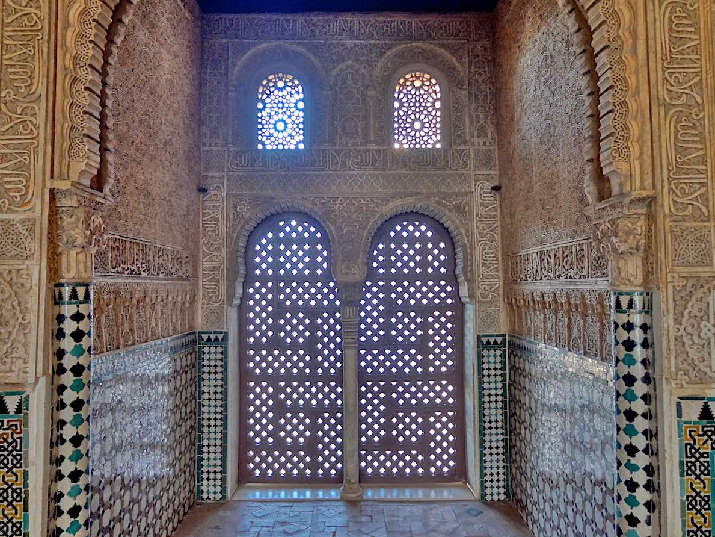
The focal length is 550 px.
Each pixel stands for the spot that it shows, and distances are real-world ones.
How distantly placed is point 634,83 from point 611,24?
0.35 meters

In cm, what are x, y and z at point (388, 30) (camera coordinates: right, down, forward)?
(33, -257, 596)

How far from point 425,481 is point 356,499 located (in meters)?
0.79

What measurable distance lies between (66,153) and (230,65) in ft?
11.4

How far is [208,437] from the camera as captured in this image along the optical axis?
567cm

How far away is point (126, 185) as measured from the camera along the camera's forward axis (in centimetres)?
408

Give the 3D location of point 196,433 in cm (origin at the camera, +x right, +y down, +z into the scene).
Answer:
(-165, 169, 566)

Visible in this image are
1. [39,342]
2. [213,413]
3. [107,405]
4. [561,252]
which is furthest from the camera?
[213,413]

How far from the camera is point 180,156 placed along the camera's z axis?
5218 millimetres

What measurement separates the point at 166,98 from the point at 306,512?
4079 millimetres

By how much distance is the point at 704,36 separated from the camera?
2.95 meters

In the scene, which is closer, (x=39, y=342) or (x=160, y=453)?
(x=39, y=342)

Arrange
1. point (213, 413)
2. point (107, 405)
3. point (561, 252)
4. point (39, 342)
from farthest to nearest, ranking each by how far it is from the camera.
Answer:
1. point (213, 413)
2. point (561, 252)
3. point (107, 405)
4. point (39, 342)

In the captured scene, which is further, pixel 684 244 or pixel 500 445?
pixel 500 445

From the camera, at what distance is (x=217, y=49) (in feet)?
19.4

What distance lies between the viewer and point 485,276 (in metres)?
5.81

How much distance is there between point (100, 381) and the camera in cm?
353

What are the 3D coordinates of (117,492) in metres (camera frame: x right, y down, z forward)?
(-1.64, 1.53, 3.78)

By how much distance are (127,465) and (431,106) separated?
14.8 feet

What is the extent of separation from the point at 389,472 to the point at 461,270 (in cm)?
229

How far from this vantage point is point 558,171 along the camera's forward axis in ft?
14.4

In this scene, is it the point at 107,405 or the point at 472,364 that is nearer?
the point at 107,405

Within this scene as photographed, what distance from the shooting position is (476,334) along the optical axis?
576 cm
